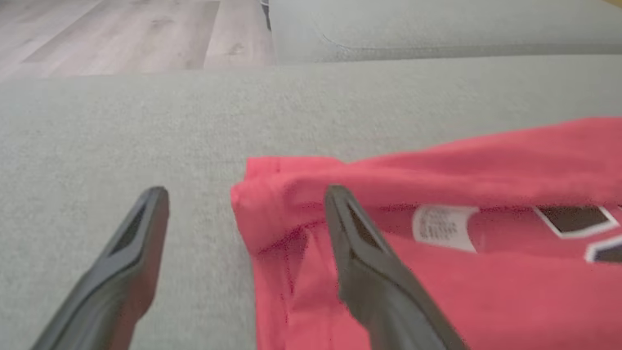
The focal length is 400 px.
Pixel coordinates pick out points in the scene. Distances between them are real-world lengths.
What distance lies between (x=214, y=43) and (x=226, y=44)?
0.165 feet

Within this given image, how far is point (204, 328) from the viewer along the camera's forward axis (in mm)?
156

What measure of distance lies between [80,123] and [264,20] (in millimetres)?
1705

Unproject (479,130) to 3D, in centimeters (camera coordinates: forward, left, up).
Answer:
(27.9, -10.8, 2.9)

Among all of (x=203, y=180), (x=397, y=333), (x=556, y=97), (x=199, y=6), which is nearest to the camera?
(x=397, y=333)

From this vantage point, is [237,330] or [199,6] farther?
[199,6]

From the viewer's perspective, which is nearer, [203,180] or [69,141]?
[203,180]

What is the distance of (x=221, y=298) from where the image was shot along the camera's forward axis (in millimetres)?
167

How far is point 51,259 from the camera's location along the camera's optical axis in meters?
0.175

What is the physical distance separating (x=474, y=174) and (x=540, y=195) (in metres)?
0.031

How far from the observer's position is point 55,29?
1684 mm

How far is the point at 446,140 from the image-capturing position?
0.877 ft

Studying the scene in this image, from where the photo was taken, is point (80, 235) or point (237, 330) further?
point (80, 235)

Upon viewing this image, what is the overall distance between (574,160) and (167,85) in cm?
30.4

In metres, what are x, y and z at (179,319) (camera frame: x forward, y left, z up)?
(0.158, 0.053, -0.059)

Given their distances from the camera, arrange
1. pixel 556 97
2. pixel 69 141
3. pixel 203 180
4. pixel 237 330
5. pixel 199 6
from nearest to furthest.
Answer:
pixel 237 330, pixel 203 180, pixel 69 141, pixel 556 97, pixel 199 6

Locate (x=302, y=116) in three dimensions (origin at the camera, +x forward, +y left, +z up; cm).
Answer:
(29.2, 0.6, 4.2)

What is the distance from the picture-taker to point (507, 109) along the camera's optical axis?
0.305 meters

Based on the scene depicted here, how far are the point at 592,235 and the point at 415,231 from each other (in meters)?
0.080

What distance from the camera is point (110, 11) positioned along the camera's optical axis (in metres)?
1.966

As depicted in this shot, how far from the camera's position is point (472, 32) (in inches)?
23.65

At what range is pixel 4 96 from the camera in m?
0.336

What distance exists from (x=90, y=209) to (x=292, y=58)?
2.071 ft
